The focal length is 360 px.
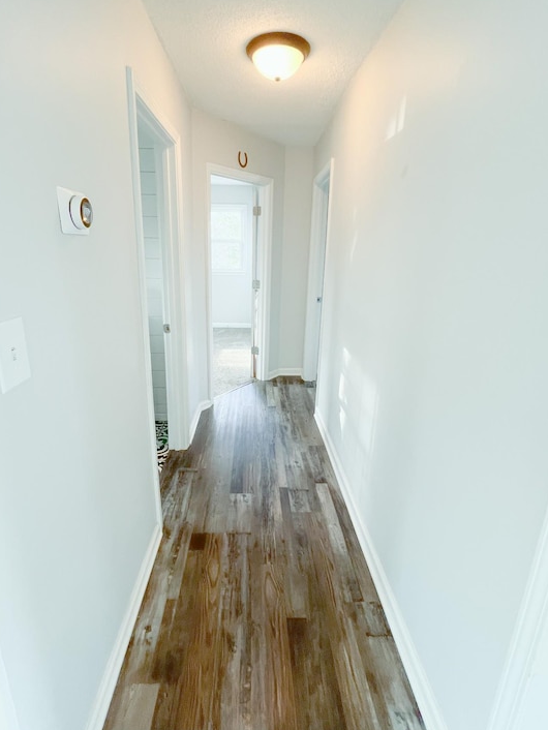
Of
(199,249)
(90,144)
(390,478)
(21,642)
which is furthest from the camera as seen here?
(199,249)

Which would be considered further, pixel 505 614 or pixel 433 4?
pixel 433 4

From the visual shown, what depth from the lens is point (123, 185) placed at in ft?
3.94

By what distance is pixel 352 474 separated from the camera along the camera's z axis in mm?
2048

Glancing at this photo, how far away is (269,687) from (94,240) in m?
1.53

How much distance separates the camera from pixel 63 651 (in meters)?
0.93

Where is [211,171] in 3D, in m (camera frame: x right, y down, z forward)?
(-0.47, -1.45, 2.53)

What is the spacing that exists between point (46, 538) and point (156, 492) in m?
0.95

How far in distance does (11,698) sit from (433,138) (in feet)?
5.73

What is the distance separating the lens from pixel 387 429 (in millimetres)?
1510

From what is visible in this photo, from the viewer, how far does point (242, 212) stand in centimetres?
541

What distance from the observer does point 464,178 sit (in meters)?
0.95

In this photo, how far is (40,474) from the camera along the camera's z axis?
80 cm

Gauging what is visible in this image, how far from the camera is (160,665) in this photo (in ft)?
4.27

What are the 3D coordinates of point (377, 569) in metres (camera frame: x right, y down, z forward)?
(0.44, 0.87, 1.64)

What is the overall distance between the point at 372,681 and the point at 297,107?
2911 millimetres

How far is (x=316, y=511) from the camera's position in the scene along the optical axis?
2.05 m

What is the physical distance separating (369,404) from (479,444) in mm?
803

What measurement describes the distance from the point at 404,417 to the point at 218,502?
4.02ft

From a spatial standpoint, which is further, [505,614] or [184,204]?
[184,204]

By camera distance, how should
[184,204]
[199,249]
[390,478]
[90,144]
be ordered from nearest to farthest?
[90,144] → [390,478] → [184,204] → [199,249]

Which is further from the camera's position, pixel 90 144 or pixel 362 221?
pixel 362 221

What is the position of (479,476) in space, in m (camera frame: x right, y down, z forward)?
(0.50, 0.27, 0.92)
